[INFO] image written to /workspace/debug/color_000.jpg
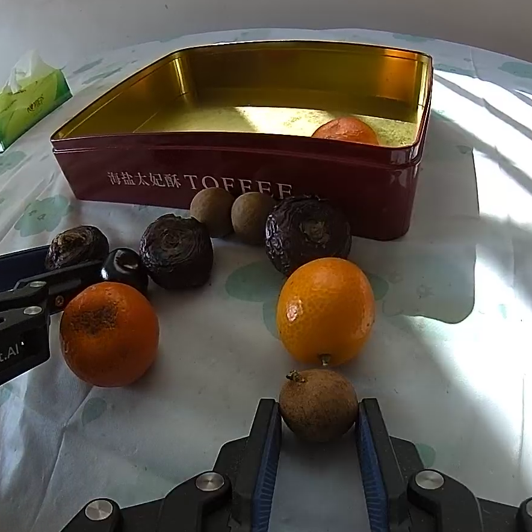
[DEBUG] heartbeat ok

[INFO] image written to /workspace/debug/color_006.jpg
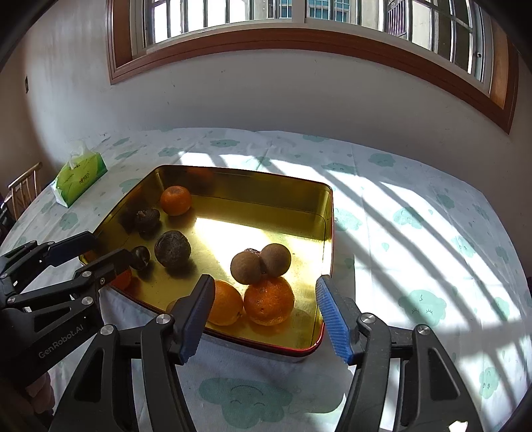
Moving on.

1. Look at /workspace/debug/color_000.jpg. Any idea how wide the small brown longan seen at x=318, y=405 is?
2.5 centimetres
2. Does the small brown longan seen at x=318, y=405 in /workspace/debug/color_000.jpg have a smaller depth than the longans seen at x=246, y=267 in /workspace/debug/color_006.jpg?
yes
